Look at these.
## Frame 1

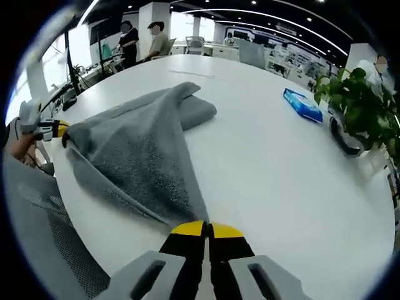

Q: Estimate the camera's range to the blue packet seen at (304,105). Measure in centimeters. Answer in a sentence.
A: The blue packet seen at (304,105) lies at roughly 30.9 cm from the camera.
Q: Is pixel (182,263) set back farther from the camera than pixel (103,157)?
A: nope
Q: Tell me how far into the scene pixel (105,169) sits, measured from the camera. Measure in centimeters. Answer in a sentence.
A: The z-distance from the camera to pixel (105,169) is 13.1 cm.
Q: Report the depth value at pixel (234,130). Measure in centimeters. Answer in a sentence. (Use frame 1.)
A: The camera is separated from pixel (234,130) by 23.5 cm.
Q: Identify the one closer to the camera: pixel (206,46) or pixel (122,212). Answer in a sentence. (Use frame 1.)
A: Measured from the camera, the closer of pixel (206,46) and pixel (122,212) is pixel (122,212).
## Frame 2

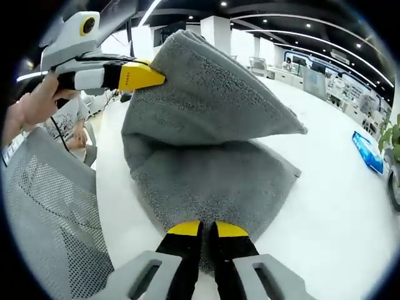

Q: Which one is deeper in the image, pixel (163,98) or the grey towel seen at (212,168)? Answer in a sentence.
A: In this photo, of the grey towel seen at (212,168) and pixel (163,98), the more distant one is the grey towel seen at (212,168).
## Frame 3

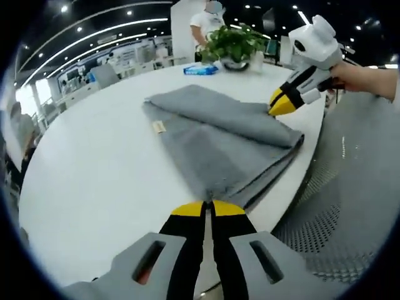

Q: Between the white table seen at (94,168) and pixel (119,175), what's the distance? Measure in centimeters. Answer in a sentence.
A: The vector from the white table seen at (94,168) to pixel (119,175) has a length of 6.6 cm.
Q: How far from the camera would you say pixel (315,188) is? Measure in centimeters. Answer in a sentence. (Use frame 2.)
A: Pixel (315,188) lies at roughly 14.1 cm from the camera.
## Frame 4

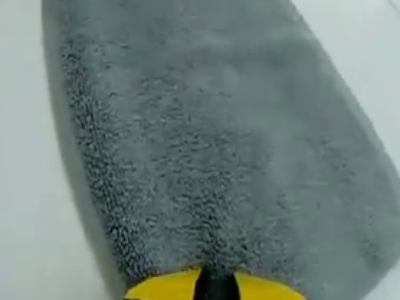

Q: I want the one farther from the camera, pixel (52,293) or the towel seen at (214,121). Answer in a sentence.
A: Comparing how far pixel (52,293) and the towel seen at (214,121) are from the camera, the farther is the towel seen at (214,121).
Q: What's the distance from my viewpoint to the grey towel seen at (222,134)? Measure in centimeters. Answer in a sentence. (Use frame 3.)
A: The z-distance from the camera to the grey towel seen at (222,134) is 19.7 cm.
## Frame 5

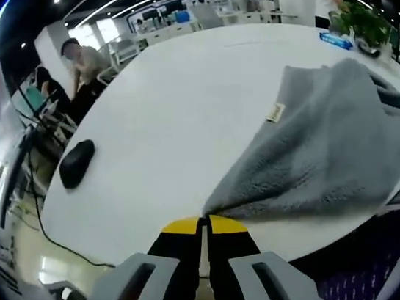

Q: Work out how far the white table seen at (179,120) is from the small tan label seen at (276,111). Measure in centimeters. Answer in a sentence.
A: The estimated distance from the small tan label seen at (276,111) to the white table seen at (179,120) is 13.7 cm.
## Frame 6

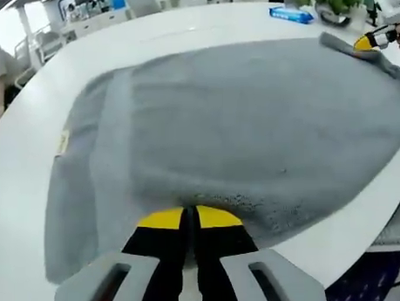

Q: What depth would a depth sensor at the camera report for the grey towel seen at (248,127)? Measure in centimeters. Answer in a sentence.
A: The grey towel seen at (248,127) lies at roughly 17.4 cm from the camera.
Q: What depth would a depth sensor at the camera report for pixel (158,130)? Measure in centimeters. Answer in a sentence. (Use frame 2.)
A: Seen from the camera, pixel (158,130) lies at a depth of 15.7 cm.
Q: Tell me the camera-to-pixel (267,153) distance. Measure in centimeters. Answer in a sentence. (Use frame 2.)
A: Seen from the camera, pixel (267,153) lies at a depth of 17.6 cm.
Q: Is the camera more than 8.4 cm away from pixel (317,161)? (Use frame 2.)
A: yep
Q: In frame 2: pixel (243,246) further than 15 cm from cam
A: nope
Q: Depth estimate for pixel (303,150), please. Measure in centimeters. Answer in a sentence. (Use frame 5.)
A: Pixel (303,150) has a depth from the camera of 13.3 cm.
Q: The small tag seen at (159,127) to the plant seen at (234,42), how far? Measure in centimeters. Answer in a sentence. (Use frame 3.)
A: Taking depth into account, the small tag seen at (159,127) and the plant seen at (234,42) are 62.5 cm apart.
